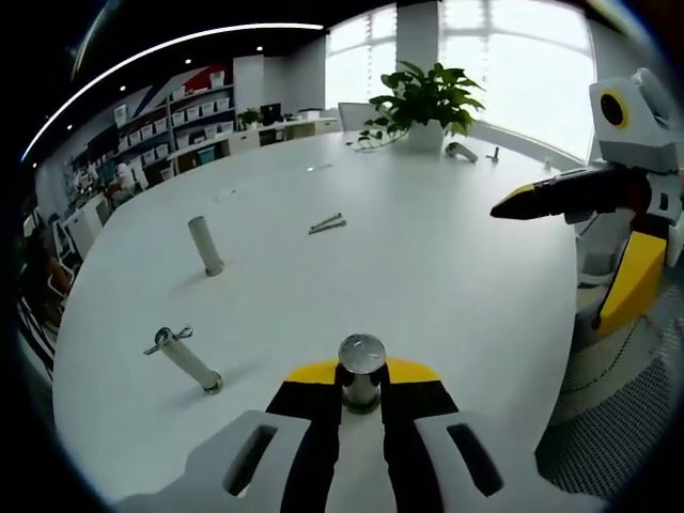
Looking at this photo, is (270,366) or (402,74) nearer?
(270,366)

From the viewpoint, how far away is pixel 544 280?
0.690ft

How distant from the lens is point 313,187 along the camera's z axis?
41.0 centimetres

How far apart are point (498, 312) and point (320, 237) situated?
0.215m

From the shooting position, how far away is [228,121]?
11.181 ft

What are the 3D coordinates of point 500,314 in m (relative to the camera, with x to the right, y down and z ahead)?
(0.133, 0.049, 0.177)

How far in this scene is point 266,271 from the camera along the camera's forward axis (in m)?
0.224

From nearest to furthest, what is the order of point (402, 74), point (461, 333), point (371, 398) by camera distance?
point (371, 398) → point (461, 333) → point (402, 74)

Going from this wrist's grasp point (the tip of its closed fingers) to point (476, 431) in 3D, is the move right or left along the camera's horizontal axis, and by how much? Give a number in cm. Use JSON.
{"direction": "right", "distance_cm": 3.2}

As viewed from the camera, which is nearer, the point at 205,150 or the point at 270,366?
the point at 270,366

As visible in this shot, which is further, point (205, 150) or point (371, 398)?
point (205, 150)

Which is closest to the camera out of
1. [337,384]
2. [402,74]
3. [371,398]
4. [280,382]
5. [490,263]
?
[337,384]

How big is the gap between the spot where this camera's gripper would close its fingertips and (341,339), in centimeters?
5.2

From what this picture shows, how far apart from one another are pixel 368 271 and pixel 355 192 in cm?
20.8

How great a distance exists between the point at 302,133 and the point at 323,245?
3.316 metres

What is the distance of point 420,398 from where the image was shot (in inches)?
2.79

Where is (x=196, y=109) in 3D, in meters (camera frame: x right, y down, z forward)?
(-3.101, -2.922, 2.772)

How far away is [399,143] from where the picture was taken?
830mm

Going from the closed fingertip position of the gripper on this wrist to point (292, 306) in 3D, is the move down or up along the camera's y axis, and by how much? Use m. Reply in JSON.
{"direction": "up", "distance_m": 0.020}

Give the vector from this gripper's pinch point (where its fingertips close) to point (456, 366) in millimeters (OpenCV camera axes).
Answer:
(69, 18, 28)

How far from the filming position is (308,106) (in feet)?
12.473

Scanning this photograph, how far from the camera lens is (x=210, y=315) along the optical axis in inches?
6.91

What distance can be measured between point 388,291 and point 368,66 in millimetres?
3677

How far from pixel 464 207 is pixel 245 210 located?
1.221 ft

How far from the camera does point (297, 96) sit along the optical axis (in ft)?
12.775

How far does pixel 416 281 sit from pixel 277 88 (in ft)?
18.593

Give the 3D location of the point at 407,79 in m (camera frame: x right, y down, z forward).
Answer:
(0.173, -0.630, 0.585)
